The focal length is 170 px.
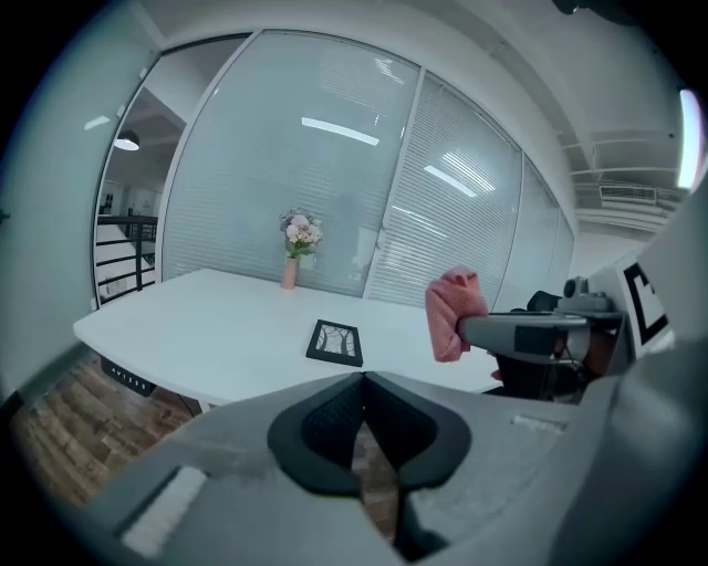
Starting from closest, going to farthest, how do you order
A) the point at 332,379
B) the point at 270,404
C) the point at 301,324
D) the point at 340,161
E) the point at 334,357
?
the point at 270,404 < the point at 332,379 < the point at 334,357 < the point at 301,324 < the point at 340,161

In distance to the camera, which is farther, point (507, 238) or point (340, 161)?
point (507, 238)

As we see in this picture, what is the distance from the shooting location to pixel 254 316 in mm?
375

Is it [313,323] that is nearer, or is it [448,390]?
[448,390]

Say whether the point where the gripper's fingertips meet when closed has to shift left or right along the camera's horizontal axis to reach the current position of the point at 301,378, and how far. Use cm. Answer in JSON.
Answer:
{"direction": "left", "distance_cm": 9.7}

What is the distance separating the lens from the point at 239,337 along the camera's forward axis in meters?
0.283

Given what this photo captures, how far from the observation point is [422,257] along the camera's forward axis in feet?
2.757

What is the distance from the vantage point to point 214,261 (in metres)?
0.627

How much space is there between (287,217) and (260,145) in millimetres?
418

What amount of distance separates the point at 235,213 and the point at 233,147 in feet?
1.049

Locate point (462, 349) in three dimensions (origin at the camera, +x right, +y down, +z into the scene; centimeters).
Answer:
(9.6, 5.9, 13.1)

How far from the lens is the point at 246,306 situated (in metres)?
0.407

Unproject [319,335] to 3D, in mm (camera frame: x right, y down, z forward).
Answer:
(-86, 117, 367)

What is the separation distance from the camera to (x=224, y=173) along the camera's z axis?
543 mm

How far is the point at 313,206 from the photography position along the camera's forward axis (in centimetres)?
67.6

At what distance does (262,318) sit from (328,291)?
1.381 ft

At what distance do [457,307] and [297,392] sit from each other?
0.140 meters

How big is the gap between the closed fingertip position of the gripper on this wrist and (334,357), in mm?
220

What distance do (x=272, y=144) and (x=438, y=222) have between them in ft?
2.941

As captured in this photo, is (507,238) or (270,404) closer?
(270,404)

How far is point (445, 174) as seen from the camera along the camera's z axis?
758 millimetres

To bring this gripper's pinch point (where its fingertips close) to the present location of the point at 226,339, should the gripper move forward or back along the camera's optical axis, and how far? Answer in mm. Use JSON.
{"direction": "forward", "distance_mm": 152}

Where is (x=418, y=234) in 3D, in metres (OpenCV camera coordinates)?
(0.317, -0.255, 0.807)

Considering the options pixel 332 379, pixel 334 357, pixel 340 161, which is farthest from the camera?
pixel 340 161

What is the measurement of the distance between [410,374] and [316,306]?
1.177 ft

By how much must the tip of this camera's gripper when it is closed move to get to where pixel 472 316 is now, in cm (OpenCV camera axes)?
(9.3, -2.5, 1.7)

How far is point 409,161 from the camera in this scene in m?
0.708
